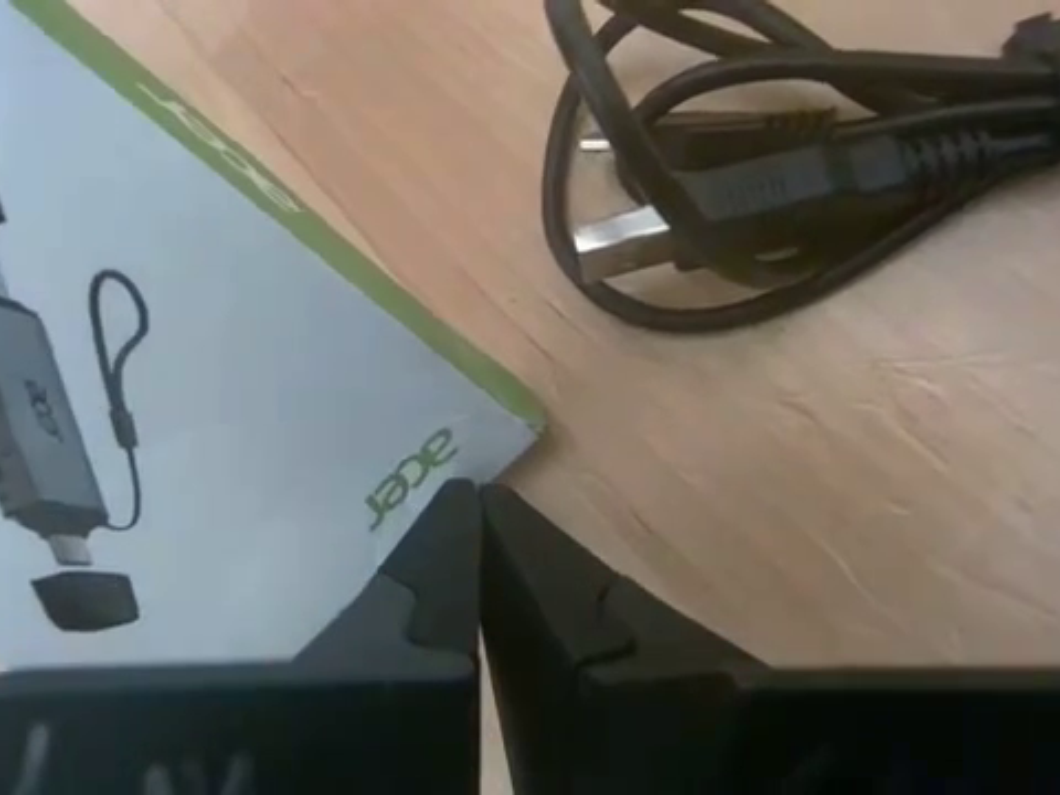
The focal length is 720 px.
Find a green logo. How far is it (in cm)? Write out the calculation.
Location: (436, 453)
Endpoints: (371, 511), (451, 438)
Size in the image = √((451 − 371)² + (511 − 438)²) = 108 px
True size ≈ 1.8 cm
Distance = focal length × true size / size in the image = 720 × 1.8 / 108 = 12.0 cm
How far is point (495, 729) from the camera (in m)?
0.112
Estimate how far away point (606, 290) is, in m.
0.111
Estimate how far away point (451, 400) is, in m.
0.106
